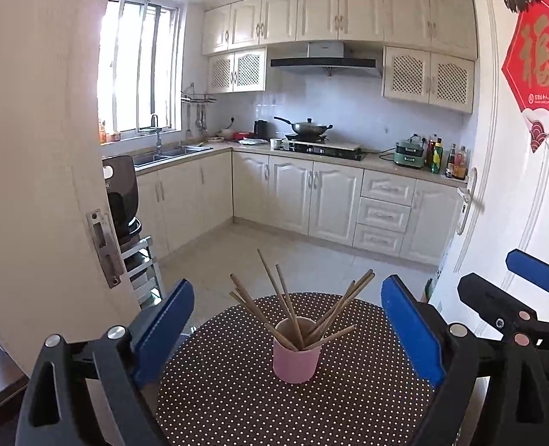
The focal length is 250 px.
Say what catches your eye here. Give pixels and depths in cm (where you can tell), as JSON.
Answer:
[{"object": "brown polka-dot cloth", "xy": [286, 430]}, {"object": "pink cup", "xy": [296, 361], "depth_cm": 35.5}, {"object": "white door", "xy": [534, 202]}, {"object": "red decoration", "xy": [546, 66]}]

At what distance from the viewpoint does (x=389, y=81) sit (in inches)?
63.44

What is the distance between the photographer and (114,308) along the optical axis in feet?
1.225

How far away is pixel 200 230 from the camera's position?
7.030ft

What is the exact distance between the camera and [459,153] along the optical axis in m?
1.438

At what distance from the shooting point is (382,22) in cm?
134.2

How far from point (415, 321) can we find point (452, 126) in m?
2.303

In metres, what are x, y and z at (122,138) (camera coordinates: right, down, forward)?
(-1.331, -0.710, 1.830)

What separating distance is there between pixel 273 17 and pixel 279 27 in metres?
0.128

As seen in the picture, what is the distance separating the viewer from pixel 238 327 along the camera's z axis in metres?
0.515

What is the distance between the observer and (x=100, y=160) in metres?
0.315

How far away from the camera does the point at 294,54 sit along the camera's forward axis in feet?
6.476

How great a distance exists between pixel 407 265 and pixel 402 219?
15.45 inches

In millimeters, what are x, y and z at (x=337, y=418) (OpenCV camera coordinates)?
(97, 324, 316)

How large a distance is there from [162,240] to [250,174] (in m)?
0.981

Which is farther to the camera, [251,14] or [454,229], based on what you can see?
[251,14]

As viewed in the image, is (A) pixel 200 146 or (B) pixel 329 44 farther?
(A) pixel 200 146

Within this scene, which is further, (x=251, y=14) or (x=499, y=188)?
(x=251, y=14)
